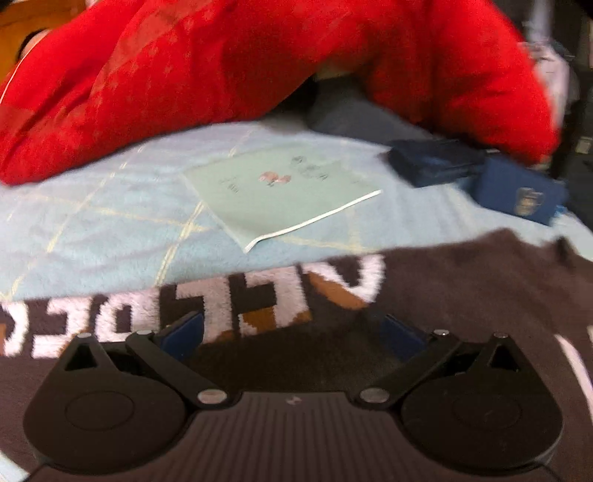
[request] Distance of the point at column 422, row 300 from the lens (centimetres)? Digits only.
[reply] 17.2
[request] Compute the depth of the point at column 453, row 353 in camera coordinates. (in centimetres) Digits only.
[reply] 7.7
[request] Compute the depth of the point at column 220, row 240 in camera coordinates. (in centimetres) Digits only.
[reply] 22.5
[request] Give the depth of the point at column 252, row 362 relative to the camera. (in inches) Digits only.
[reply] 5.5
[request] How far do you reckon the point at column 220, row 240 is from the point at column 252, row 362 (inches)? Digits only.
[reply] 4.6
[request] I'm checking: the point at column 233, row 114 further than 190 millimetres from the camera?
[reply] yes
